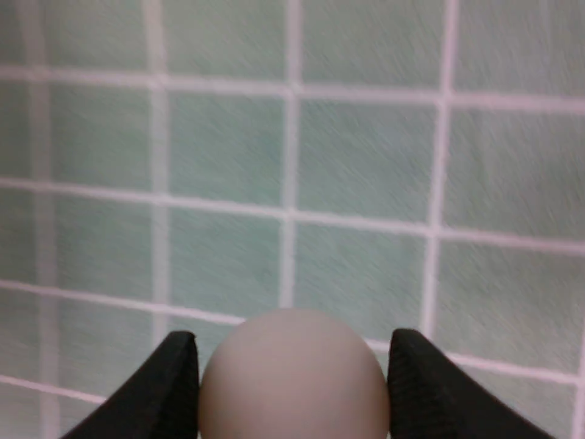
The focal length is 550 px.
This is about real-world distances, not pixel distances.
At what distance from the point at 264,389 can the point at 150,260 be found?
3.55 inches

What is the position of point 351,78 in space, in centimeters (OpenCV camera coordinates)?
(1.7, -3.9, 15.6)

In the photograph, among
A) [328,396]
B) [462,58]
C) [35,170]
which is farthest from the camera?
[35,170]

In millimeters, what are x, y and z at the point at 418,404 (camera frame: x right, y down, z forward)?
(22, 32, 96)

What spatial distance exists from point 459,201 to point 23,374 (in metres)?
0.159

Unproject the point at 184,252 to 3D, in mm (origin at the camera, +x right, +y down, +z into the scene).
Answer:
(-34, 11, 175)

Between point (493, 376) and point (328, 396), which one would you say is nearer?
point (328, 396)

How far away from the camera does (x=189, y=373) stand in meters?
0.104

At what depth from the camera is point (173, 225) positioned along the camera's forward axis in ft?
0.571

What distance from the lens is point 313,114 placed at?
160 mm

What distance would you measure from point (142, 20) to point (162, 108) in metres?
0.026

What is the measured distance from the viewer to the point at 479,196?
15.5cm

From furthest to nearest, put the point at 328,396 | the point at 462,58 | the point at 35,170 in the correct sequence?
the point at 35,170
the point at 462,58
the point at 328,396

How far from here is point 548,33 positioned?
145 mm

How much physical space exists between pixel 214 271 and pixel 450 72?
90 mm

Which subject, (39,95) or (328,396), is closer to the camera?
(328,396)

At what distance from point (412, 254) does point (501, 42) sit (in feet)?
0.200

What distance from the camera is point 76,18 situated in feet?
0.551

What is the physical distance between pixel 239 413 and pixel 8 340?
131 mm

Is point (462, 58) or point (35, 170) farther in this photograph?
point (35, 170)

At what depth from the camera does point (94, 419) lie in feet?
0.269

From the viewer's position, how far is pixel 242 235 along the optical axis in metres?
0.170

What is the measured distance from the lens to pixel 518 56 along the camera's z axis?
147mm
